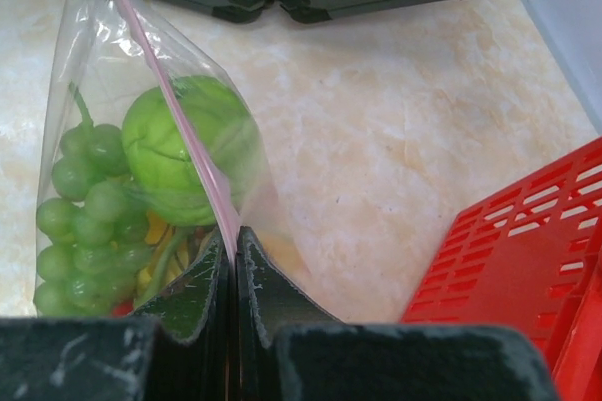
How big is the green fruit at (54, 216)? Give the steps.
True size ≈ 1.8 cm
Edge pixels: (48, 235), (61, 198)
Size in the image = √((61 - 48)² + (235 - 198)²) = 39 px
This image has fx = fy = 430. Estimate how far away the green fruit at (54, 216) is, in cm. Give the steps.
Depth = focal length · true size / size in the image = 430 · 1.8 / 39 = 19.8 cm
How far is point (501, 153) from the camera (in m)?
0.480
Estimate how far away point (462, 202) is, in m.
0.455
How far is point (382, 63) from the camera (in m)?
0.485
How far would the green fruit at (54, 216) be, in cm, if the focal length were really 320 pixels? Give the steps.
Depth = focal length · true size / size in the image = 320 · 1.8 / 39 = 14.8 cm
